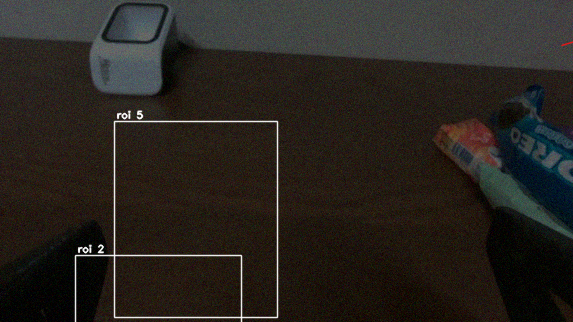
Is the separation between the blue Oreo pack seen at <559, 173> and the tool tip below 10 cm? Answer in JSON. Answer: {"value": false}
